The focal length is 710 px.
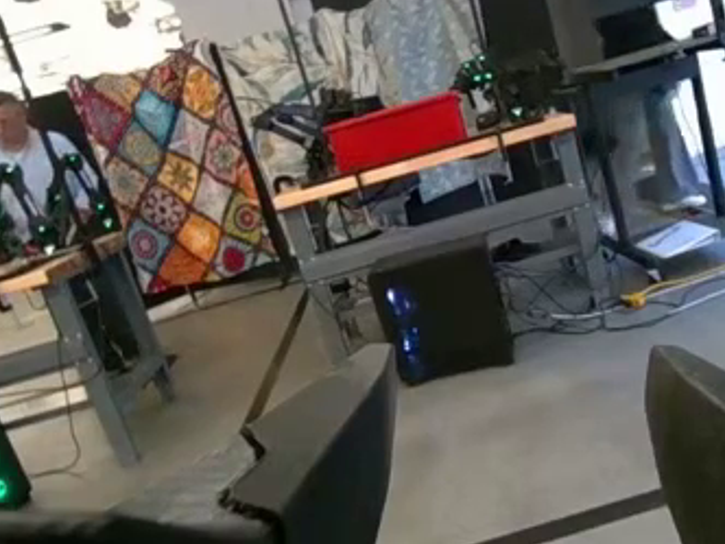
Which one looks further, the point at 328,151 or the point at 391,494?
the point at 328,151

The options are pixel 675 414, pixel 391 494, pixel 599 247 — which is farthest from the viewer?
pixel 599 247

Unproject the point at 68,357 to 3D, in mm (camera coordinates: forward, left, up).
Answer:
(2933, 1125, -329)

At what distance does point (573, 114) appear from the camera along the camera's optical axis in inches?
108.88

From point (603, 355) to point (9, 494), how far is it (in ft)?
7.611

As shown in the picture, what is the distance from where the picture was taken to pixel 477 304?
2724 mm

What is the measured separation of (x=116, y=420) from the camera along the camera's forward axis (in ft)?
9.800

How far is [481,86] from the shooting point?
3.209m

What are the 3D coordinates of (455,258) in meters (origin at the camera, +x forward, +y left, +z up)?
(2.700, -0.365, 0.052)

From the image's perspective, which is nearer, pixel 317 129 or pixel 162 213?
pixel 317 129

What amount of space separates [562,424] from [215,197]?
12.541 feet

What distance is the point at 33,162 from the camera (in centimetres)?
343.2

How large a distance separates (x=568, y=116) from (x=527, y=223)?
496 mm

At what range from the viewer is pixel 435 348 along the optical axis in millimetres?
2813

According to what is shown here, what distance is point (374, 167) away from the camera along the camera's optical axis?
9.365 ft

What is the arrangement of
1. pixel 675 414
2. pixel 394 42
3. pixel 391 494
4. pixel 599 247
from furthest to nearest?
pixel 394 42 > pixel 599 247 > pixel 391 494 > pixel 675 414

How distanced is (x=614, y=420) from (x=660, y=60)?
1.762 meters

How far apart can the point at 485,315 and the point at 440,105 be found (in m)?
0.860

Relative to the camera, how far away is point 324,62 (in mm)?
5280

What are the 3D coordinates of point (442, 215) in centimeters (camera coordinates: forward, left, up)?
(309.9, -36.1, 25.2)

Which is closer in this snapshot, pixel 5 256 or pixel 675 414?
pixel 675 414

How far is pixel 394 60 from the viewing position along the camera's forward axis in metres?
5.309

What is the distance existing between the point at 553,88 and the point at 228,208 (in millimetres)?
3056
